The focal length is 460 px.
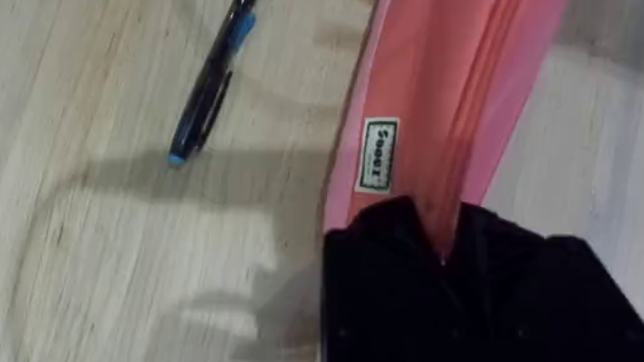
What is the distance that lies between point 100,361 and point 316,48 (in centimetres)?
20.3

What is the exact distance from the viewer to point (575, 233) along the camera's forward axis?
275 mm

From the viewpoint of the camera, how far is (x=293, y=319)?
0.816ft

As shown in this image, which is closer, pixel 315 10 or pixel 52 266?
pixel 52 266

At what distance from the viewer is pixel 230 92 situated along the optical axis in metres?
0.253

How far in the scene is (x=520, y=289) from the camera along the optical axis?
0.114 m

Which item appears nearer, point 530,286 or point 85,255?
point 530,286

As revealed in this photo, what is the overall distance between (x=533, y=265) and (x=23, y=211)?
9.36 inches

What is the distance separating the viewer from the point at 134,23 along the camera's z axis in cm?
24.9

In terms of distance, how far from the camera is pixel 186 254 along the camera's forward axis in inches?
9.59

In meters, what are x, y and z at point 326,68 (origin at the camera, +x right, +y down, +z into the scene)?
(0.003, -0.064, 0.261)

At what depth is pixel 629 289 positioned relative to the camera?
0.277 m

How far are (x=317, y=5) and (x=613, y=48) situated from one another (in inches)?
7.31

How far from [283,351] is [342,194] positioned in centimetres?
9.0

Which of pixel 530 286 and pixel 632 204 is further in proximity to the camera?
pixel 632 204

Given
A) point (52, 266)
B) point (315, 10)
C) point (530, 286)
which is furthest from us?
point (315, 10)

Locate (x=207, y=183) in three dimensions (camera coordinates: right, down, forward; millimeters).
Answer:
(-62, 1, 248)

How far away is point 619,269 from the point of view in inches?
10.91

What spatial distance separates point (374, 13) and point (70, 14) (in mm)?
168

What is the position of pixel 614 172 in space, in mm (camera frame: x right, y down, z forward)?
(177, -5, 281)

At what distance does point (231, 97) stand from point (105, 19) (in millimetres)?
80

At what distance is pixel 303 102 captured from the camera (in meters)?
0.258

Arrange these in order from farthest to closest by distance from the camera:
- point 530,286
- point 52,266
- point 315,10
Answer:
1. point 315,10
2. point 52,266
3. point 530,286
